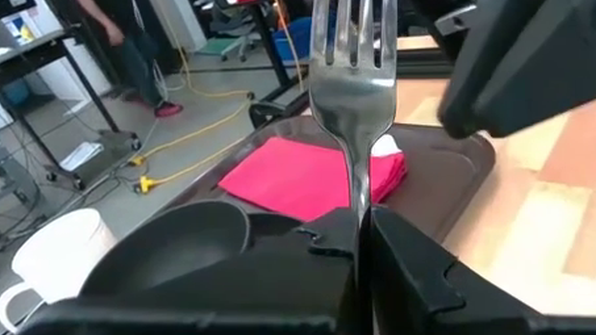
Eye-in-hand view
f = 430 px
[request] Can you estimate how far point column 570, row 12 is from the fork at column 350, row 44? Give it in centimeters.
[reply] Around 6.4 cm.
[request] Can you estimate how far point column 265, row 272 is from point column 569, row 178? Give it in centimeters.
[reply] Around 40.9 cm.
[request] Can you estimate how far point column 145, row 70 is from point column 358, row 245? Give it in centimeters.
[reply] Around 502.2 cm.
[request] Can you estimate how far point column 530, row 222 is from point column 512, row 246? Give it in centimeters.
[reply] Around 3.1 cm.
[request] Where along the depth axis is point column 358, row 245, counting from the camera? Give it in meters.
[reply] Around 0.088 m.
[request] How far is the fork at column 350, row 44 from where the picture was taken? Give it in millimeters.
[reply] Around 105 mm.
